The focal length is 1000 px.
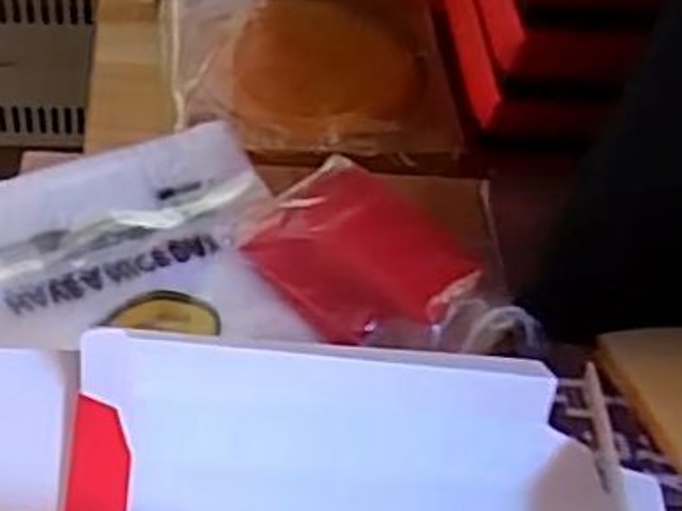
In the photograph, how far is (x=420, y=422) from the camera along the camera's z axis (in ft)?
1.545

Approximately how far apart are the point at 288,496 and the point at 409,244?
15.2 centimetres

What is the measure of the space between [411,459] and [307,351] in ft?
0.223

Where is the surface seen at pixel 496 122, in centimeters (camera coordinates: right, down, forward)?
(9.5, -8.4, 65.7)

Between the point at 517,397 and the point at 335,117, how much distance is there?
260mm

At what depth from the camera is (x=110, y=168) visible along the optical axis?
23.21 inches

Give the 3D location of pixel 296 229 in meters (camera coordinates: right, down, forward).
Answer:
(-0.024, -0.014, 0.543)

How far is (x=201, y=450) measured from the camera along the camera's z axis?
46.9 cm

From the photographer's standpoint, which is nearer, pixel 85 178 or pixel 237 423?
pixel 237 423

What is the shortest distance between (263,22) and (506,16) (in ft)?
0.531

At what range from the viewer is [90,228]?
0.561m

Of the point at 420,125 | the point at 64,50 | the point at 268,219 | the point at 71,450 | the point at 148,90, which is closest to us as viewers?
the point at 71,450

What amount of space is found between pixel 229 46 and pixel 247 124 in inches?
2.62

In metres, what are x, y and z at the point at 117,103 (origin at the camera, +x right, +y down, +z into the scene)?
(-0.173, -0.119, 0.763)

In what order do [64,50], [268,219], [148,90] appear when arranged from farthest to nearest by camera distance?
[64,50] → [148,90] → [268,219]

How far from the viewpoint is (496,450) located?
47.3 cm

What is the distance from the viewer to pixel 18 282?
0.526 m

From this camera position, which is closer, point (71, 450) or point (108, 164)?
point (71, 450)

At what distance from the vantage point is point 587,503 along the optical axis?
474mm

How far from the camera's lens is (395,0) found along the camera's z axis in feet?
2.423

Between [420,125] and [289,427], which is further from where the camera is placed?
[420,125]

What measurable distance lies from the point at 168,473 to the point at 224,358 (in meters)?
0.062

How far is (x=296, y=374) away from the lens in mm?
468
